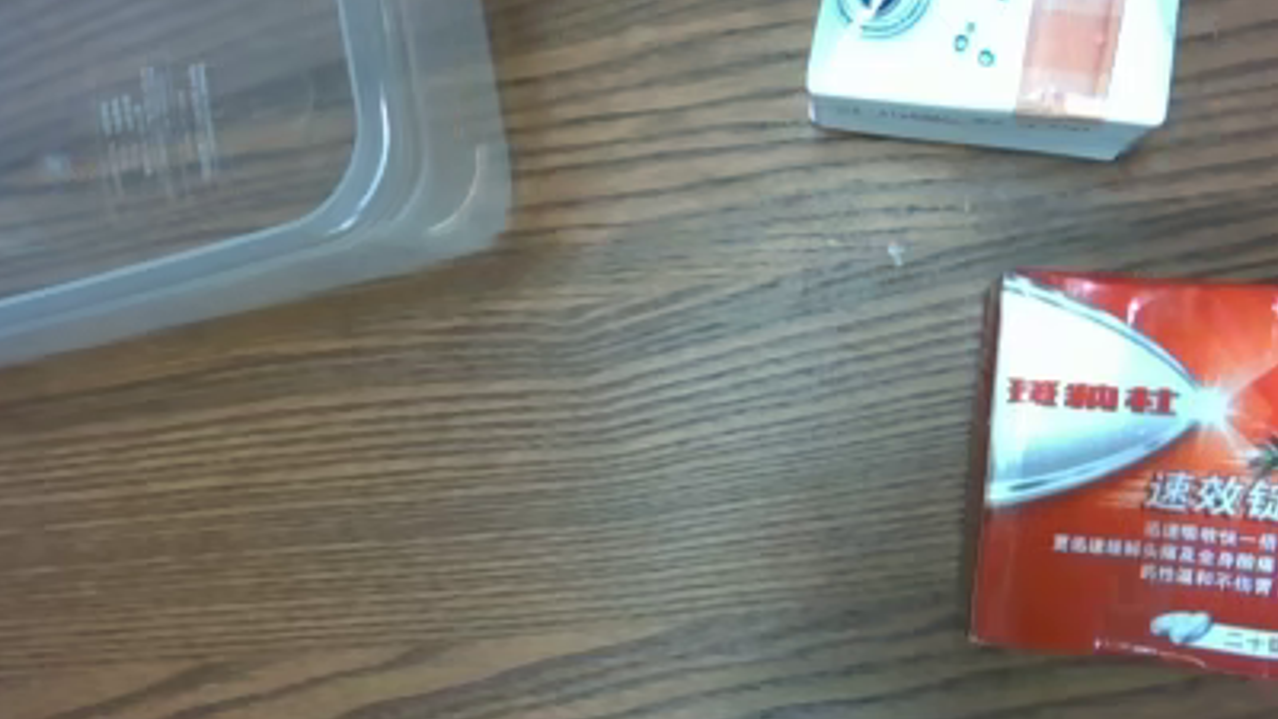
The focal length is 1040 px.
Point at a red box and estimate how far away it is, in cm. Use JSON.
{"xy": [1151, 417], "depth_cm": 22.9}
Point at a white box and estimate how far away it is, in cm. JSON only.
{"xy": [995, 30], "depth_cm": 22.7}
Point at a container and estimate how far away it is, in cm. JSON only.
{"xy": [100, 55], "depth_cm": 32.2}
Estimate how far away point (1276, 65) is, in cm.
24.8
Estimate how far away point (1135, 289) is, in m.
0.229
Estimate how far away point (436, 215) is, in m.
0.242
